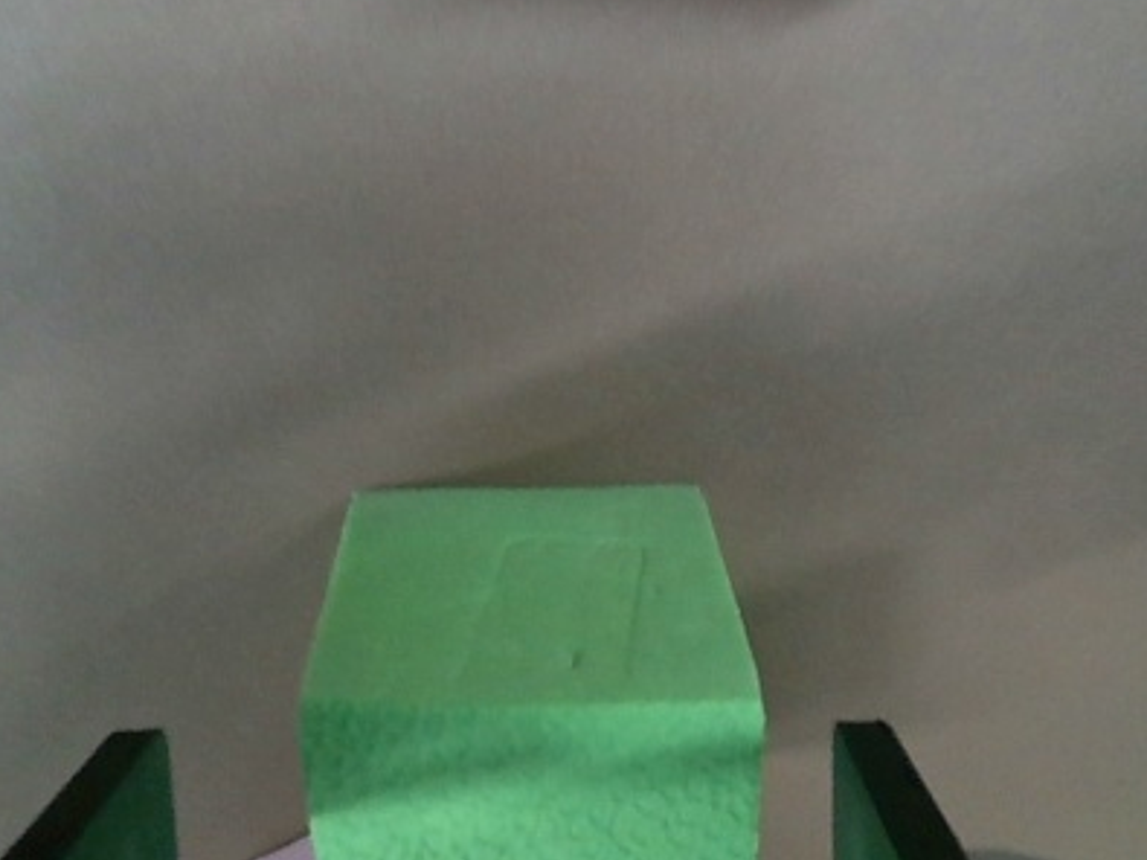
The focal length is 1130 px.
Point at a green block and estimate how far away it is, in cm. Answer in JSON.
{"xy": [535, 719], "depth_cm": 13.4}
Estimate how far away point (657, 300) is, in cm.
18.4
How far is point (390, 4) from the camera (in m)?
0.168
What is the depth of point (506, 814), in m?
0.137
